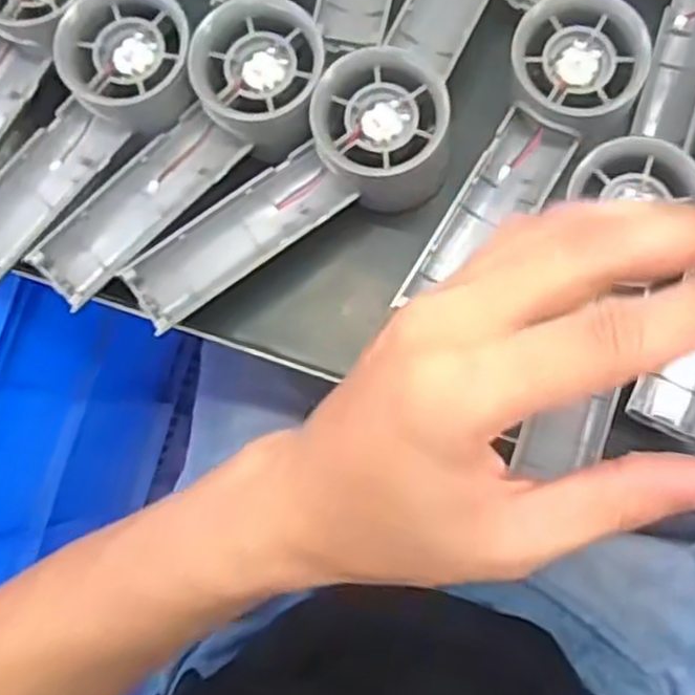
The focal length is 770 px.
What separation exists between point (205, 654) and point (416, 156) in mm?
356

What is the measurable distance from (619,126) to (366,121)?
0.112m

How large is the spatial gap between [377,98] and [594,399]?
6.23 inches

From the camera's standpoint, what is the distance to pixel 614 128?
1.076 ft

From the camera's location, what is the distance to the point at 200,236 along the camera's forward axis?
1.151 feet

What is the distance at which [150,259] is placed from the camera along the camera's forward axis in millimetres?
349

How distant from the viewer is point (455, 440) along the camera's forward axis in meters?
0.178

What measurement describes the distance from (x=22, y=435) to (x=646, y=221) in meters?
0.504

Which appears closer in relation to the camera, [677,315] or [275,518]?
[677,315]

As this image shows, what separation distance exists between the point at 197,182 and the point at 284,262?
5.4cm

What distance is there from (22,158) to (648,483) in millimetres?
308

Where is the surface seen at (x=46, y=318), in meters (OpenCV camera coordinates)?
(-0.199, -0.022, 0.555)

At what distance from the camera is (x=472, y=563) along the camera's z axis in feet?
0.659

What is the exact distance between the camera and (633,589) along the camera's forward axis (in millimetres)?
479

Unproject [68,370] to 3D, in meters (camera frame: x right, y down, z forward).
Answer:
(-0.201, 0.015, 0.605)

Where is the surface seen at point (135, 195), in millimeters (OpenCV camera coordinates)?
(-93, -70, 360)

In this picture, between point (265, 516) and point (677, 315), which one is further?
point (265, 516)

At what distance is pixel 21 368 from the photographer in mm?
550

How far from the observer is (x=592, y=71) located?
31.7 cm

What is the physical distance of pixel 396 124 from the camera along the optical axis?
32.7 cm
